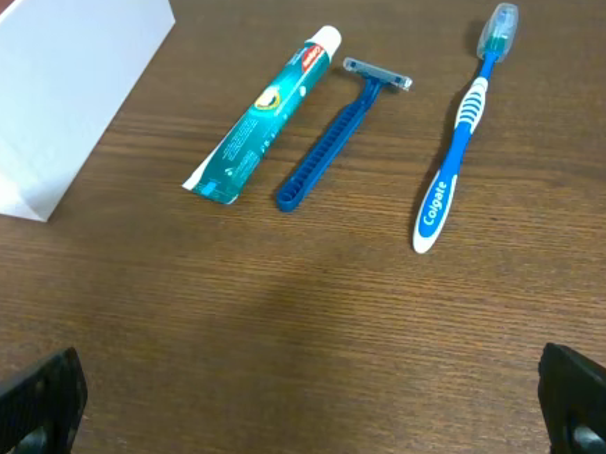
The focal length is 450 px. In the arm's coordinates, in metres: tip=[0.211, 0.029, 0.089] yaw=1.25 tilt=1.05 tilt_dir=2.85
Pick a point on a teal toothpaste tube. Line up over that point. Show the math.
Teal toothpaste tube: at (218, 177)
Going straight down, the gripper lands at: (317, 446)
Offset right in the picture: about -0.052 m
Offset up in the picture: about 0.130 m
Picture right, in the arm's axes = (cos(yaw), sin(yaw)) = (cos(1.25), sin(1.25)) = (0.315, 0.949)
Picture up, in the arm's axes = (-sin(yaw), cos(yaw)) = (-0.949, 0.315)
Move = offset right * picture right + offset up * picture up = -0.052 * (0.315, 0.949) + 0.130 * (-0.949, 0.315) = (-0.140, -0.008) m
Target = tip + move = (0.211, 0.029) + (-0.140, -0.008) = (0.071, 0.021) m
Length of the move = sqrt((-0.140)^2 + (-0.008)^2) = 0.140 m
Already lined up (within 0.02 m)? 0.140 >= 0.02, so no
